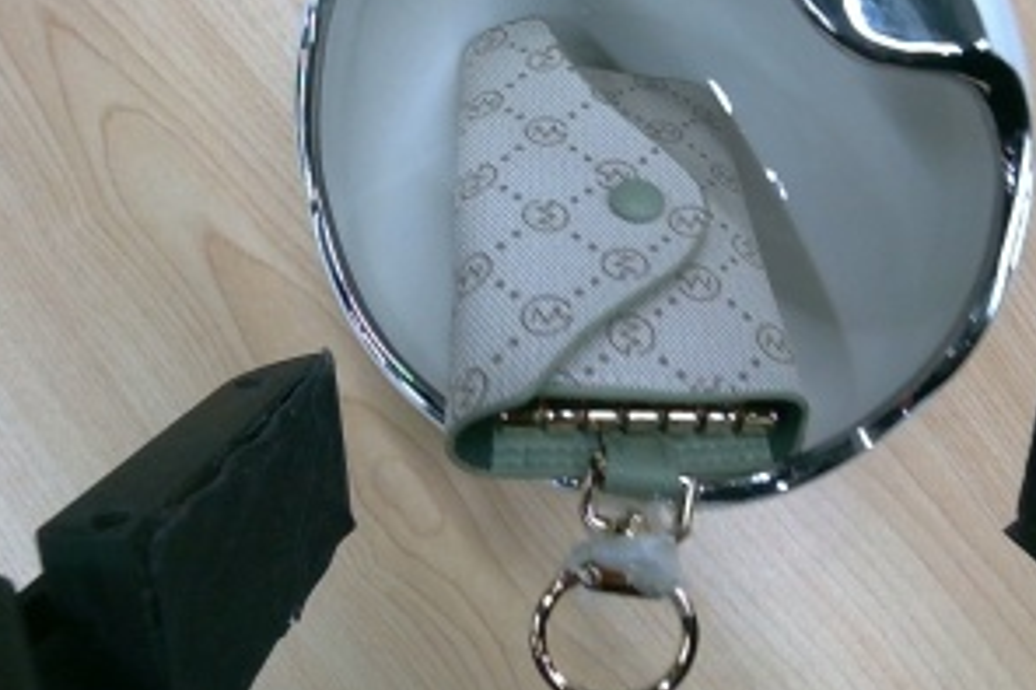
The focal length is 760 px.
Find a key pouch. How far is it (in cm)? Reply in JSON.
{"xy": [617, 334], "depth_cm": 13.0}
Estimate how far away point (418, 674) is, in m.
0.203
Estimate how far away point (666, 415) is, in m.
0.132
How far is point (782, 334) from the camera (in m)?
0.142
